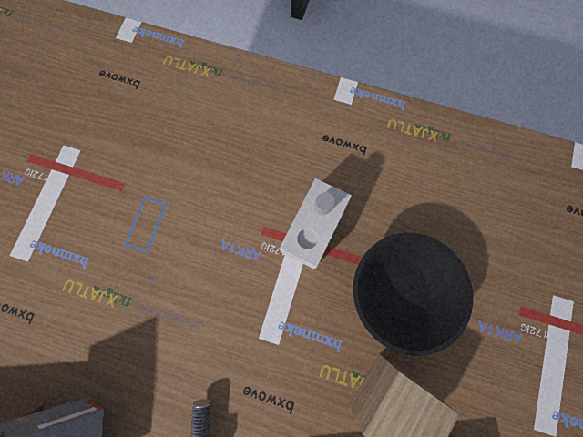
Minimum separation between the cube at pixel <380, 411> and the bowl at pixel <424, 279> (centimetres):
1 centimetre
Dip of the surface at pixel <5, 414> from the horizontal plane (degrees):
90 deg
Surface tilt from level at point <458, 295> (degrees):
62 deg
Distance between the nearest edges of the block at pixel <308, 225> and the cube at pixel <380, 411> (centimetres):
10 centimetres
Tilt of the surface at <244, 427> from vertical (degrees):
90 deg
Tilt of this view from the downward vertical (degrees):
11 deg
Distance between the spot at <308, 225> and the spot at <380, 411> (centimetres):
15 centimetres
